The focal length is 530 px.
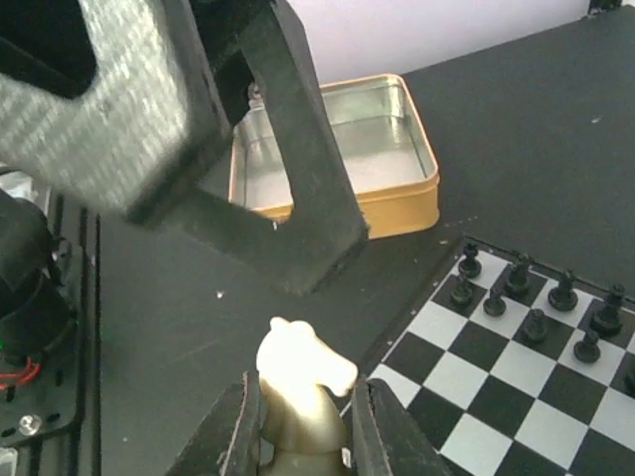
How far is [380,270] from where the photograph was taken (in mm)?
455

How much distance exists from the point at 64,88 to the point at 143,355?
1.197ft

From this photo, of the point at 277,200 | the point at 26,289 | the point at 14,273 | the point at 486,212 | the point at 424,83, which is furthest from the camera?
the point at 424,83

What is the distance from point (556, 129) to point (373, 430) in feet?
1.804

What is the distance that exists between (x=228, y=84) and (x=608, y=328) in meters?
0.335

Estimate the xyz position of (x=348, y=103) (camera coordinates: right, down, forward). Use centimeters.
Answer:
(3.3, -15.0, 59.1)

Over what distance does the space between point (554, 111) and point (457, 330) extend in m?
0.313

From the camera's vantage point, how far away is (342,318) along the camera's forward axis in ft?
1.398

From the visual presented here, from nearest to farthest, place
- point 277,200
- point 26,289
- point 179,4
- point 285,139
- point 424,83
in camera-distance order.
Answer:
point 179,4, point 285,139, point 26,289, point 277,200, point 424,83

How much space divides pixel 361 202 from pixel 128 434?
256mm

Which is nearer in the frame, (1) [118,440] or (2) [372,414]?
(2) [372,414]

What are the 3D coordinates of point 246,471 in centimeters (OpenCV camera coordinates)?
(-0.9, 3.0, 6.8)

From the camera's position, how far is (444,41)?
29.26 inches

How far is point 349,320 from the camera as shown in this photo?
0.424m

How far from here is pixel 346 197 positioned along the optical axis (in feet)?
0.306

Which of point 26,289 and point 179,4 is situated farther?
point 26,289

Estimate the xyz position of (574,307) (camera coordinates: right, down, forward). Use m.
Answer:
(0.180, 0.048, 0.381)

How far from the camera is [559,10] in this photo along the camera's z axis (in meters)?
0.766

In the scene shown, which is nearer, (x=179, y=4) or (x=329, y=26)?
(x=179, y=4)

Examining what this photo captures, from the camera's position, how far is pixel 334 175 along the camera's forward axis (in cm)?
9.5

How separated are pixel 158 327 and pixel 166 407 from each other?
0.078 metres

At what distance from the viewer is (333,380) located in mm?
89

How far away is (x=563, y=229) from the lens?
0.456 metres
